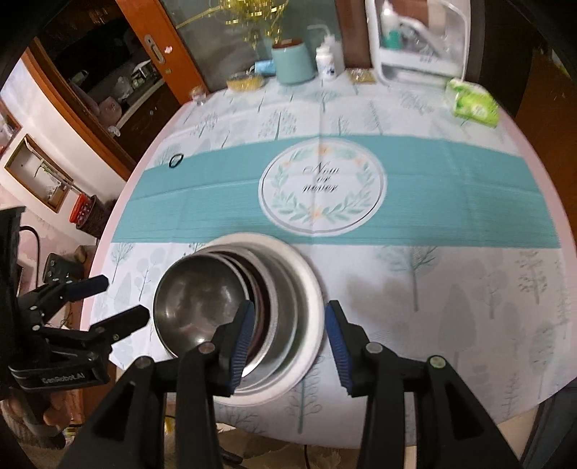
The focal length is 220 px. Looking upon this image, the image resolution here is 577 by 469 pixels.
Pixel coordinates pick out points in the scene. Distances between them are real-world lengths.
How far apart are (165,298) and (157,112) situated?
68.93 inches

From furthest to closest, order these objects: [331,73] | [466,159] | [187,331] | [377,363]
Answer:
1. [331,73]
2. [466,159]
3. [187,331]
4. [377,363]

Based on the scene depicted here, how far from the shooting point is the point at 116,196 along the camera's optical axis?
1.232 metres

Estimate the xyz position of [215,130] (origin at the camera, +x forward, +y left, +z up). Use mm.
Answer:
(478, 187, 299)

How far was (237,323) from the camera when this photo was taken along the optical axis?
10.1 centimetres

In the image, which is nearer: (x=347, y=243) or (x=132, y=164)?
(x=347, y=243)

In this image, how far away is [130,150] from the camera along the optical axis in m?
1.067

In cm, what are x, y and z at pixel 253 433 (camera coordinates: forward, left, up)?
(19.7, 4.4, -22.6)

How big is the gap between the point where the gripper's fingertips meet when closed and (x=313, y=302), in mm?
111

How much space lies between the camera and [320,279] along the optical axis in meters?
0.263

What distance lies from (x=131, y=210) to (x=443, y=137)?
28.01 inches

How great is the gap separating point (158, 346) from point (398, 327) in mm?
338

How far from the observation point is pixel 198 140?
474 millimetres

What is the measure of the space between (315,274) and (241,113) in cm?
46.5

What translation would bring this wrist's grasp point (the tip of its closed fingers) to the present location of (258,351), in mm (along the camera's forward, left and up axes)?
(50, 29, -55)

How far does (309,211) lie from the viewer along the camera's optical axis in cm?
30.7

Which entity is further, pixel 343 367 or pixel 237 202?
pixel 237 202

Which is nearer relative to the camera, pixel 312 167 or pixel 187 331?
pixel 187 331

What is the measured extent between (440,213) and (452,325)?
156 millimetres

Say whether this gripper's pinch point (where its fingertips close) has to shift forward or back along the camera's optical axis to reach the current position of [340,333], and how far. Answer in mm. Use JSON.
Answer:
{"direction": "back", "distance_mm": 37}

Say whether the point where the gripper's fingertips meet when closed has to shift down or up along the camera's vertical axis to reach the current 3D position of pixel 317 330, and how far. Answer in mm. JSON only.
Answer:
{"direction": "down", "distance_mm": 51}

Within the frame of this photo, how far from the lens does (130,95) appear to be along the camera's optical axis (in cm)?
98.3

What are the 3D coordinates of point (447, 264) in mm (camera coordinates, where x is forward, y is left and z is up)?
(228, -202, -20)

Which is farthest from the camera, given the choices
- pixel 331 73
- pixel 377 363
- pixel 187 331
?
pixel 331 73

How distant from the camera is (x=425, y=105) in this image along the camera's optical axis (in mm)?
361

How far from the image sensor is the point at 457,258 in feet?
0.743

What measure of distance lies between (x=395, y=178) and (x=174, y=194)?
41.5 centimetres
